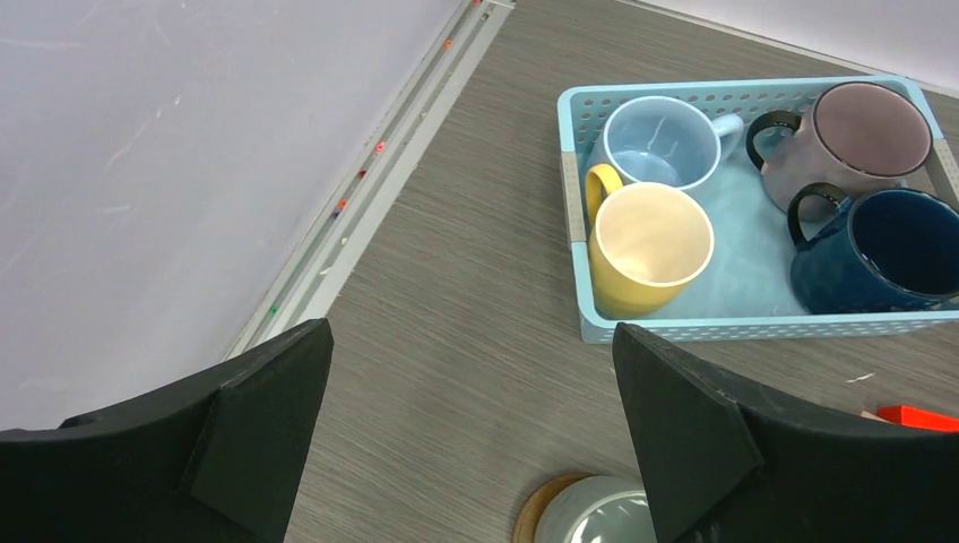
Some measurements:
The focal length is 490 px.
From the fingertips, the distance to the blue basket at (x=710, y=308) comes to 33 centimeters.
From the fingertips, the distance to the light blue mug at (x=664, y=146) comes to 35 centimeters.
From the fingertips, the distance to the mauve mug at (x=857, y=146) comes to 39 centimeters.
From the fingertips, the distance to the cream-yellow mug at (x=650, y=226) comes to 24 centimeters.
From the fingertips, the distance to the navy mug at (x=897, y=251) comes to 41 centimeters.
